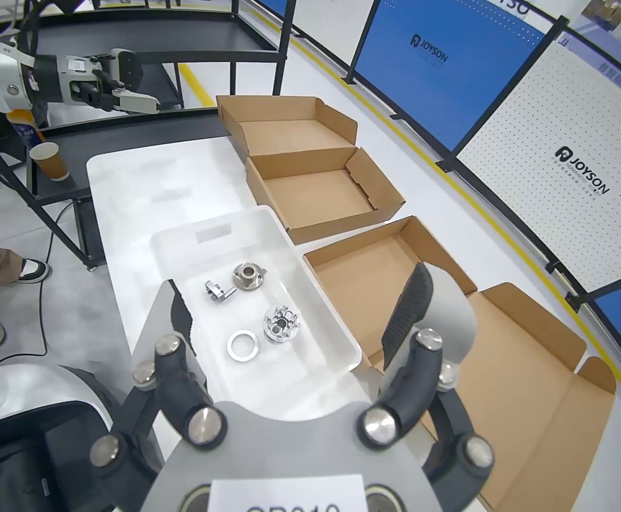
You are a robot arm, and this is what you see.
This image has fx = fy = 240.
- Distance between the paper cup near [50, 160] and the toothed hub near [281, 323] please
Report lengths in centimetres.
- The distance is about 81.1 cm.
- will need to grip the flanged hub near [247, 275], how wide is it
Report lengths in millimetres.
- About 54 mm.
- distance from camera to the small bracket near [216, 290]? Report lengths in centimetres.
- The depth is 38.7 cm.
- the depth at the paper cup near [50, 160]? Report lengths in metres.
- Roughly 0.627 m.
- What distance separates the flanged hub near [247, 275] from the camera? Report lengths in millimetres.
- About 425 mm from the camera.
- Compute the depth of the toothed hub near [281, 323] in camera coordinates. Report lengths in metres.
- The toothed hub near [281, 323] sits about 0.387 m away.
